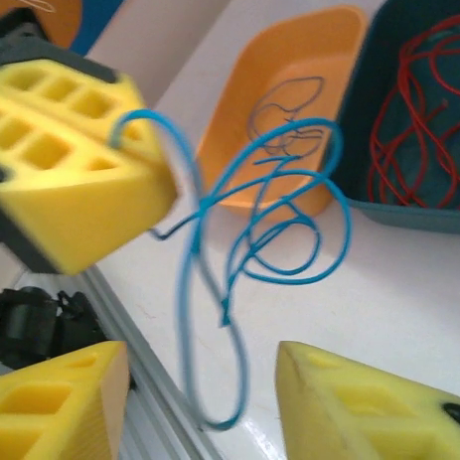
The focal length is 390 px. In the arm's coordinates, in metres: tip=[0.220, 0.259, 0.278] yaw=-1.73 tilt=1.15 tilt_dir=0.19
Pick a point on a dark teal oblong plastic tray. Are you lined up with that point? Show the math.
Dark teal oblong plastic tray: at (418, 5)
Where the gripper would land if lowered vertically: (429, 432)
Error right in the picture ≈ 0.102 m (measured in the arm's xy plane; from this camera angle, the point appears left of the landing spot)
Error up in the picture ≈ 0.357 m
Picture right, in the arm's axes = (cos(yaw), sin(yaw)) = (cos(-1.73), sin(-1.73)) = (-0.159, -0.987)
Picture up, in the arm's axes = (-sin(yaw), cos(yaw)) = (0.987, -0.159)
Move = error right · picture right + error up · picture up = 0.102 · (-0.159, -0.987) + 0.357 · (0.987, -0.159) = (0.336, -0.157) m
Goal = tip + move = (0.220, 0.259) + (0.336, -0.157) = (0.556, 0.102) m
Length of the move = √(0.336² + (-0.157)²) = 0.371 m
Lined up (within 0.02 m)? 0.371 ≥ 0.02, so no
